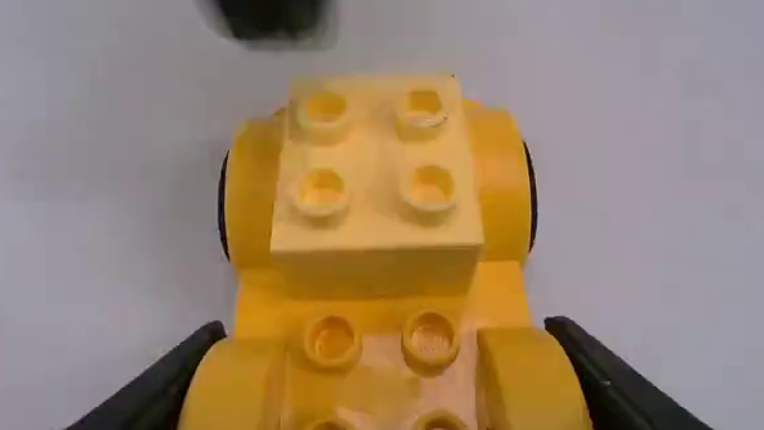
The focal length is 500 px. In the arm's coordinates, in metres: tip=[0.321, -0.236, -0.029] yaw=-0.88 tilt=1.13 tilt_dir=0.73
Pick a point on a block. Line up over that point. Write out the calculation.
Block: pixel (374, 148)
Going straight down, the gripper lands at: (387, 347)
Error right in the image ≈ 0.001 m
Error up in the image ≈ 0.023 m
Image right, in the arm's axes = (cos(yaw), sin(yaw)) = (cos(-0.88), sin(-0.88)) = (0.637, -0.771)
Image up, in the arm's axes = (-sin(yaw), cos(yaw)) = (0.771, 0.637)
Move = error right × image right + error up × image up = 0.001 × (0.637, -0.771) + 0.023 × (0.771, 0.637) = (0.018, 0.014) m
Target = tip + move = (0.321, -0.236) + (0.018, 0.014) = (0.339, -0.222) m
Distance to move = √(0.018² + 0.014²) = 0.023 m
Lined up before moving (within 0.02 m)? 0.023 ≥ 0.02, so no
